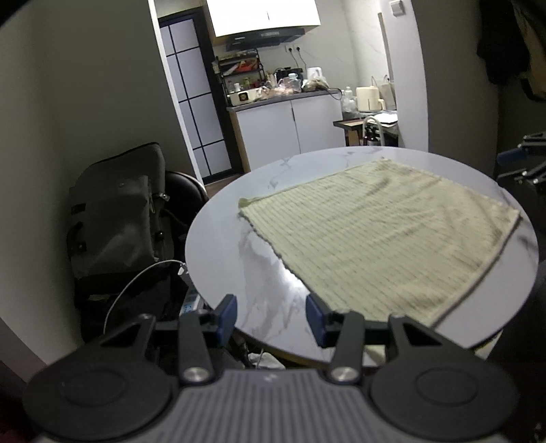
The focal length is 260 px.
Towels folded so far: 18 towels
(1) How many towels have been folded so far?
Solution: 18 towels
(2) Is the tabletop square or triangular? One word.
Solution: Round
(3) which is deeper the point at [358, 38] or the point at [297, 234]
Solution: the point at [358, 38]
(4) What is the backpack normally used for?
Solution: Carrying belongings
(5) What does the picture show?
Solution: A pale cloth lies spread on a round table, with a dark backpack to the left, a kitchen area behind and black gripper fingers in front.
